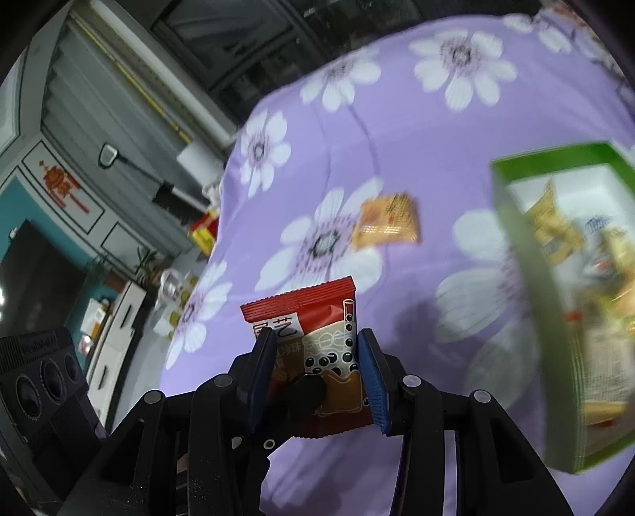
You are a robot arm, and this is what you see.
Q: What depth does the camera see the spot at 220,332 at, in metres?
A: 0.375
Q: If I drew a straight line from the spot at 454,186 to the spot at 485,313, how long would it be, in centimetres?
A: 19.0
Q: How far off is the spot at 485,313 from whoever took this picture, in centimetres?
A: 17.8
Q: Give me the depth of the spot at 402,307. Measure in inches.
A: 9.2
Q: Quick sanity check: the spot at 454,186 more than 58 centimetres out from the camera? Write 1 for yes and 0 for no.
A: 0
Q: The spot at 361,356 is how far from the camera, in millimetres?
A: 105
